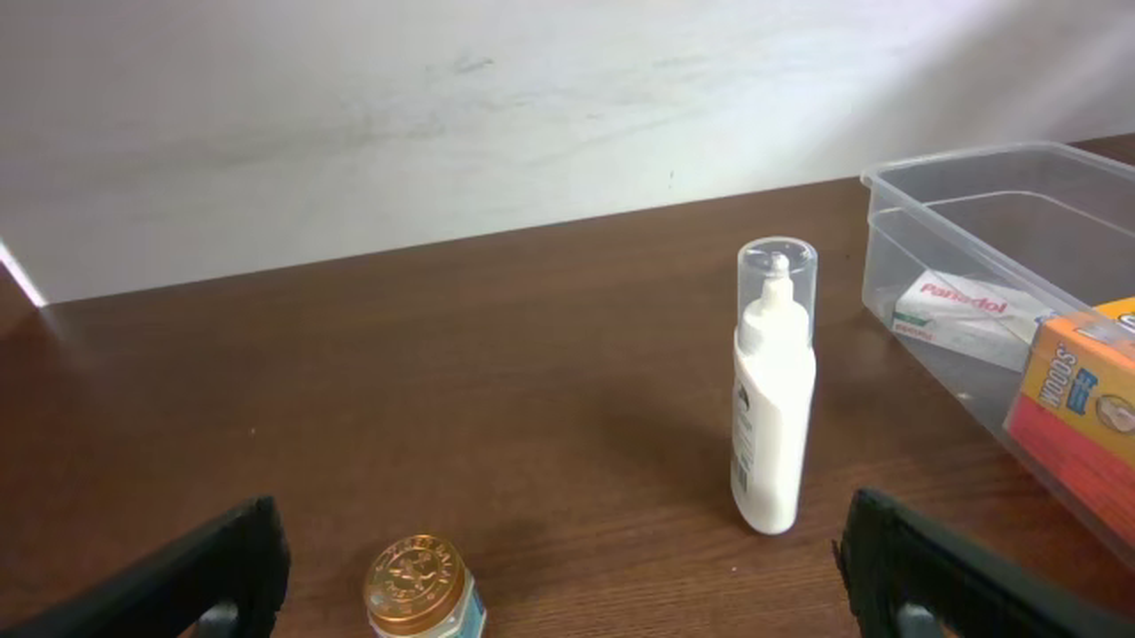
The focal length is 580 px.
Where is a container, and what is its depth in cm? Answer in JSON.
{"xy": [1006, 218], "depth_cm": 40.4}
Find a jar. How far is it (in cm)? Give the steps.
Position in the image: (419, 592)
Opposite edges: (364, 586), (474, 586)
Size in the image = 474 - 364 = 110 px
Physical size ≈ 4.3 cm
Depth = focal length × physical size / size in the image = 580 × 4.3 / 110 = 22.7 cm
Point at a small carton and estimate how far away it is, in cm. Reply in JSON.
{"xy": [960, 312], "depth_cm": 31.5}
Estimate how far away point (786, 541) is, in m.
0.274
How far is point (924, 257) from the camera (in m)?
0.330
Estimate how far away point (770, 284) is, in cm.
21.9
